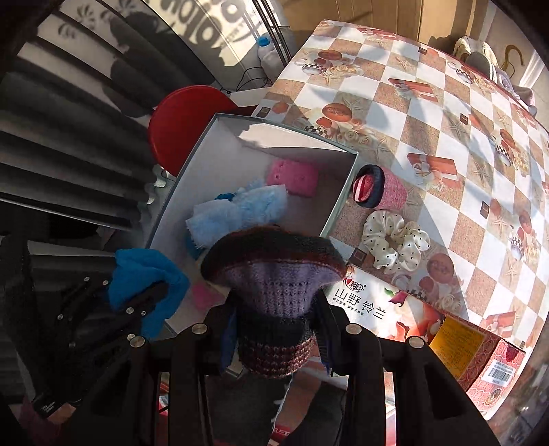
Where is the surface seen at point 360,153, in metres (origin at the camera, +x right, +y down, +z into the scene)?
(0.128, -0.123, 0.290)

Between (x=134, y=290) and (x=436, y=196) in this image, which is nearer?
(x=134, y=290)

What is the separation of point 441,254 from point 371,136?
0.695 ft

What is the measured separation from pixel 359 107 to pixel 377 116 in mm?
34

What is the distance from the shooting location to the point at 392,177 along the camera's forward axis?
23.8cm

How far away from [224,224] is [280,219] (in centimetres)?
9.0

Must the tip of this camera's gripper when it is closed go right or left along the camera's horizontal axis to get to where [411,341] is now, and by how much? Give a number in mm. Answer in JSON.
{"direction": "right", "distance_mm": 54}

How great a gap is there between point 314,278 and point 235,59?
1.140 m

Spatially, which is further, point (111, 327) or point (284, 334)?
point (111, 327)

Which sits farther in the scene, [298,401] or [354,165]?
[298,401]

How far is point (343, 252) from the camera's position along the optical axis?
285 mm

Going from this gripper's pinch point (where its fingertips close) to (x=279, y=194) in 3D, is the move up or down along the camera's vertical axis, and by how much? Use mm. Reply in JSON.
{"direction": "up", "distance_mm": 86}

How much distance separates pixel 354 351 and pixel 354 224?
0.238 m

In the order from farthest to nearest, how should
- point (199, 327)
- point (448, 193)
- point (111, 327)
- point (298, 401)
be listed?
point (298, 401) > point (448, 193) > point (111, 327) > point (199, 327)

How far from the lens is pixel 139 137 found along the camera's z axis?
0.844m

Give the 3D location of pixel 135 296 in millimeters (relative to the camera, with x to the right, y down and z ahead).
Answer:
(-121, 53, 146)

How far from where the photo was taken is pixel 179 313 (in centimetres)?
27.8

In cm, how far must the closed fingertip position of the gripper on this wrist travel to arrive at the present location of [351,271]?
12.1

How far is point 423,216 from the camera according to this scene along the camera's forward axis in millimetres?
253

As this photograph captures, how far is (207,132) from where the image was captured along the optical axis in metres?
0.262

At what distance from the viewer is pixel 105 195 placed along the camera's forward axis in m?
0.795

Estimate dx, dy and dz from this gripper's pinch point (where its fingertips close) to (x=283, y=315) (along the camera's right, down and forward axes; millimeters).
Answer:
(2, -2, -43)

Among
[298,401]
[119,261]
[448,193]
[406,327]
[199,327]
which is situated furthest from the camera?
[298,401]

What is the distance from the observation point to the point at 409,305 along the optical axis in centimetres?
19.3

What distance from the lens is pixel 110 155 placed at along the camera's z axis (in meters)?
0.739

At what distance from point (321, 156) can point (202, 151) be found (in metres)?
0.165

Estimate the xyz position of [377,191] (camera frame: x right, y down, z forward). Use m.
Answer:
(0.124, -0.052, 0.236)
